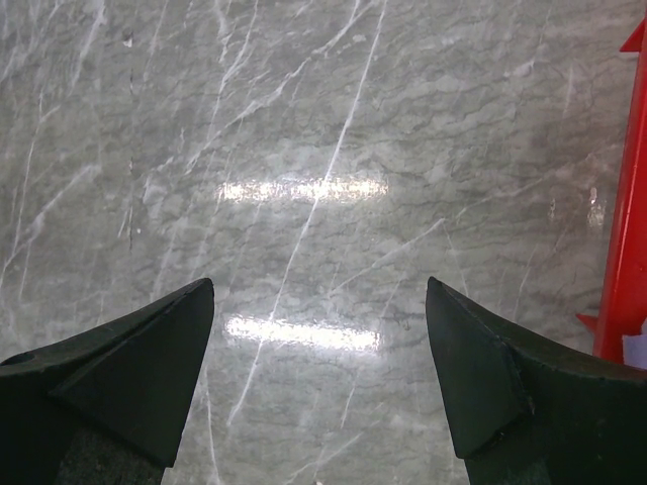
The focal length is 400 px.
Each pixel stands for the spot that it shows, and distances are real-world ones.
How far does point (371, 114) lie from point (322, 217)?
0.076 meters

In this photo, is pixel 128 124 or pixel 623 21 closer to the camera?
pixel 623 21

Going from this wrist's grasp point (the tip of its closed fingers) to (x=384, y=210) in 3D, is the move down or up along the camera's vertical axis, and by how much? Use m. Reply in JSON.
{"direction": "up", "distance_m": 0.038}

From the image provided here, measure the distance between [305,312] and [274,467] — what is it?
121 millimetres

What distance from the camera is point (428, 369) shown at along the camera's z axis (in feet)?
0.838

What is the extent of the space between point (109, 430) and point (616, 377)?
0.092 meters

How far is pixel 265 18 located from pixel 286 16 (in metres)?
0.017

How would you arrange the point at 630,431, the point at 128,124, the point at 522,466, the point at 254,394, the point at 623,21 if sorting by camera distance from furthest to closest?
the point at 128,124 > the point at 254,394 > the point at 623,21 > the point at 522,466 > the point at 630,431

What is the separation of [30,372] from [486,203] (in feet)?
0.763

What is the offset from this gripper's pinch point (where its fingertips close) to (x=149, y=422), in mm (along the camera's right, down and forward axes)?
(-40, 27, -52)

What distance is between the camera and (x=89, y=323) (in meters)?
0.353

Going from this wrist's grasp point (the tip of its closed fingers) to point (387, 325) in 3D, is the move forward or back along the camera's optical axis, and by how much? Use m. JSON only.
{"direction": "forward", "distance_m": 0.114}

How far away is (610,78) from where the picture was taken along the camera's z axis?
21.9 cm

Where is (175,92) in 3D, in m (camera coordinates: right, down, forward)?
(-0.125, -0.119, 0.317)

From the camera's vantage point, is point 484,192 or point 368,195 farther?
point 368,195

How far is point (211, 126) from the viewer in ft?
1.003

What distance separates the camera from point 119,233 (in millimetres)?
339

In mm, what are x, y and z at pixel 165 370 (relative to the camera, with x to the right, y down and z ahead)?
(-45, 35, 106)

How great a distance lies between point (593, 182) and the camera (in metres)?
0.223

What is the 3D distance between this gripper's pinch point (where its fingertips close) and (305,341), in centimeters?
14.5

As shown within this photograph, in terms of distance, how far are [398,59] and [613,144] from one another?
136 mm

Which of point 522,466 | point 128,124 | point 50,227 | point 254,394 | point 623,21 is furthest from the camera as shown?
point 50,227

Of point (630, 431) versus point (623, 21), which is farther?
point (623, 21)

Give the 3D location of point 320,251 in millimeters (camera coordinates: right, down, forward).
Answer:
(-7, 7, 278)

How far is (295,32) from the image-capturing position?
0.921 feet

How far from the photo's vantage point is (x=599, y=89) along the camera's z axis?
0.723 feet

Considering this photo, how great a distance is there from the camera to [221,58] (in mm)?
301
